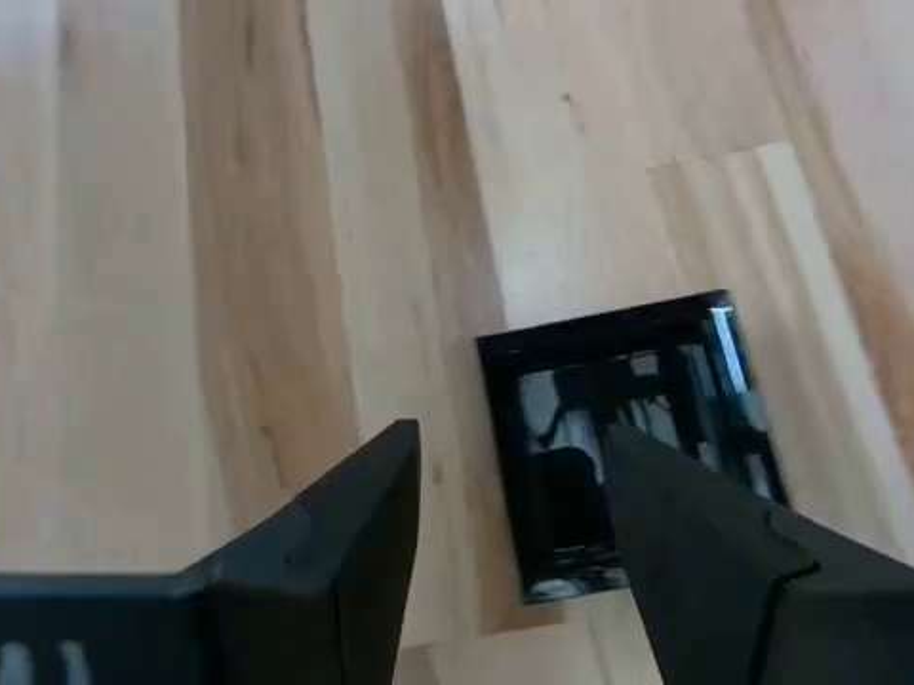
Work out how much the end effector should move sideways and vertically to point at the plate @ [566, 465]. Report lengths in centimetres.
Answer:
1.3 cm to the right / 2.0 cm down
Moving forward 1 cm along where it's aimed, does the hand stay short of the plate @ [566, 465]? Yes or no?
Answer:
Yes
